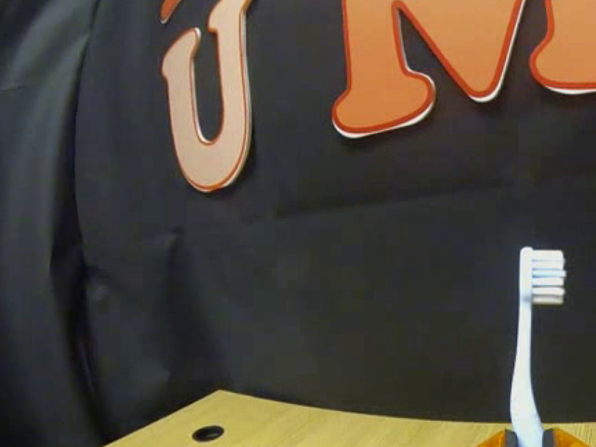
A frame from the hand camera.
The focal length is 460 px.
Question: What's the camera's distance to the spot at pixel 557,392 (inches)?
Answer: The spot at pixel 557,392 sits about 14.0 inches away.

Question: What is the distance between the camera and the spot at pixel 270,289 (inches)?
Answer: It's about 23.5 inches away.

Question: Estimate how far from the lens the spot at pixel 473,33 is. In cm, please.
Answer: Maybe 32.0 centimeters.

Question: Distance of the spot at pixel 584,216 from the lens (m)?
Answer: Around 0.295 meters.

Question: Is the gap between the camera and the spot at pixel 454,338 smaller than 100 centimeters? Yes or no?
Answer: Yes

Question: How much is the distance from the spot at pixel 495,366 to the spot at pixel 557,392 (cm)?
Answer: It's about 7.1 centimeters.

